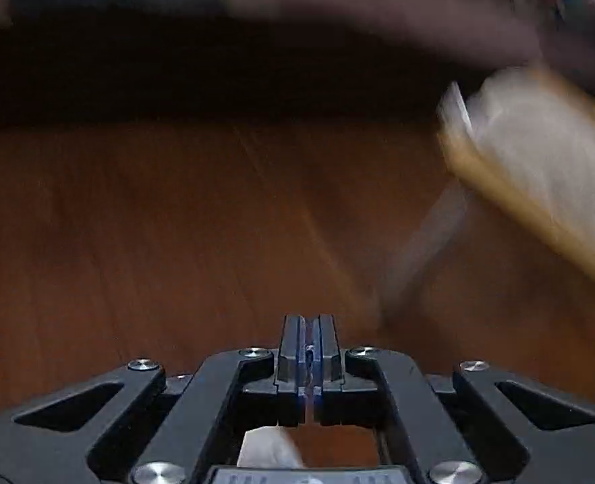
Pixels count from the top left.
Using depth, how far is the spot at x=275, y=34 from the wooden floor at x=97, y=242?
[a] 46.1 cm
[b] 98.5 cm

a

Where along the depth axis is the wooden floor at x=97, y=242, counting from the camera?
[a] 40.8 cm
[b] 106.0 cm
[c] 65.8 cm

c

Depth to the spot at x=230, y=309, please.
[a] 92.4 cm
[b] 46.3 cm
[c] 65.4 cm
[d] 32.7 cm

c

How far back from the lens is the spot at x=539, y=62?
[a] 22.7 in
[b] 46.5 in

b

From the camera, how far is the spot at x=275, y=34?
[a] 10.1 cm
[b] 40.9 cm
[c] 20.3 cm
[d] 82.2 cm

d

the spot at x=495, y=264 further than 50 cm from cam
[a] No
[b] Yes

b

